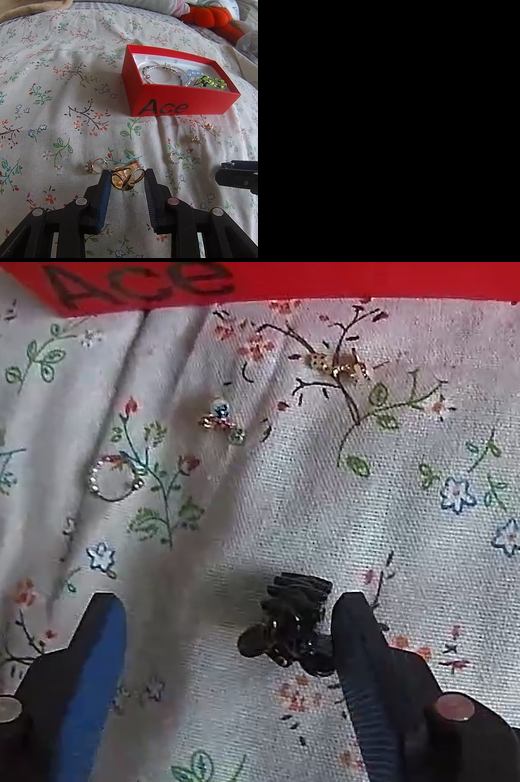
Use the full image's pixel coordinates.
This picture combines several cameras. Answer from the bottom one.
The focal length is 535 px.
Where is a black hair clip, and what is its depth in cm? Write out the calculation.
Position in the image: (287, 623)
Edge pixels: (283, 666), (309, 574)
Span in the image = sqrt((309 - 283)^2 + (666 - 574)^2) = 96 px
Actual span: about 2.3 cm
Distance from the camera = focal length * actual span / span in the image = 535 * 2.3 / 96 = 12.8 cm
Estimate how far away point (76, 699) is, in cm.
8.1
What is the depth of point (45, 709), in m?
0.077
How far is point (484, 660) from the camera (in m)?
0.115
